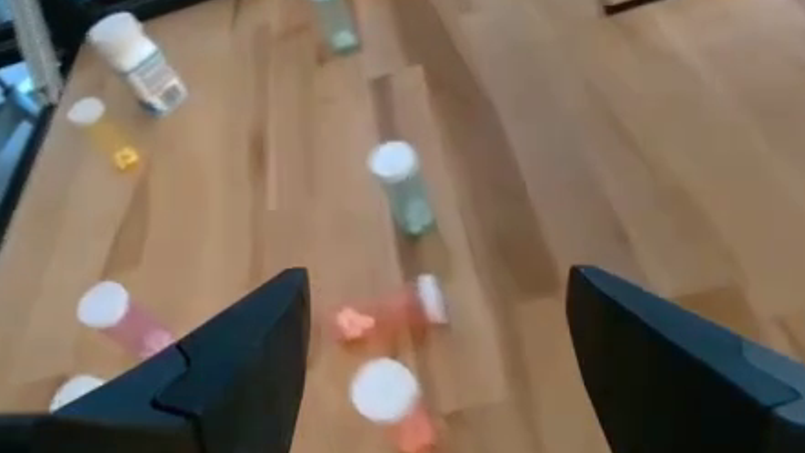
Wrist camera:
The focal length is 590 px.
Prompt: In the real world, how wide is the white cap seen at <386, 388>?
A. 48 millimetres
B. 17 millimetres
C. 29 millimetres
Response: C. 29 millimetres

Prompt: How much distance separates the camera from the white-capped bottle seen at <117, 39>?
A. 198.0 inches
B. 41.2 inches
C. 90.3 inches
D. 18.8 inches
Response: D. 18.8 inches

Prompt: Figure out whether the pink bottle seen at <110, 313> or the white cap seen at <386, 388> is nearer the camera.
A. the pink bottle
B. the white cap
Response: B. the white cap

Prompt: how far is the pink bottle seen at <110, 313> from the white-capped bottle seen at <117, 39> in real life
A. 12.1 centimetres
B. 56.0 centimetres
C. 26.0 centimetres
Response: C. 26.0 centimetres

